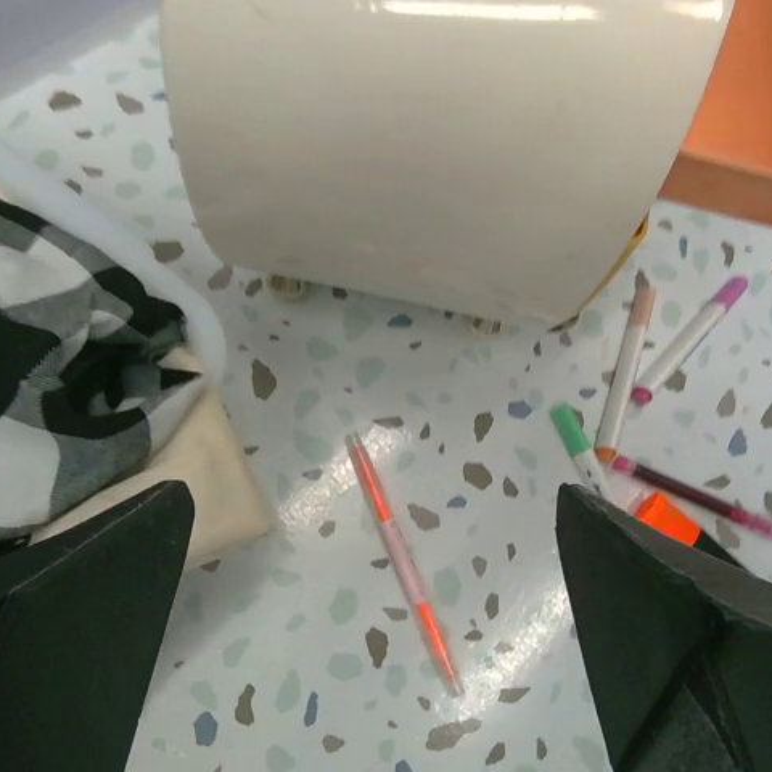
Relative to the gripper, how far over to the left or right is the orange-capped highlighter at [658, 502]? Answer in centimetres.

15.8 cm to the right

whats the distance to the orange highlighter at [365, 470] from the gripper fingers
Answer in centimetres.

Approximately 21.7 cm

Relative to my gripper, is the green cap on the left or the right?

Right

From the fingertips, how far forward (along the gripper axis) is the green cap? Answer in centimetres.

Approximately 16.5 cm

